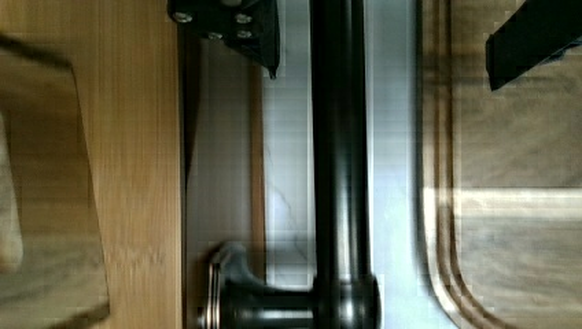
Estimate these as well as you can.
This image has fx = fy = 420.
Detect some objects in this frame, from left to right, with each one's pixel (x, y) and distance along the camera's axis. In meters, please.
- black metal bar handle: [345, 292], 0.157 m
- wooden cabinet door: [503, 167], 0.217 m

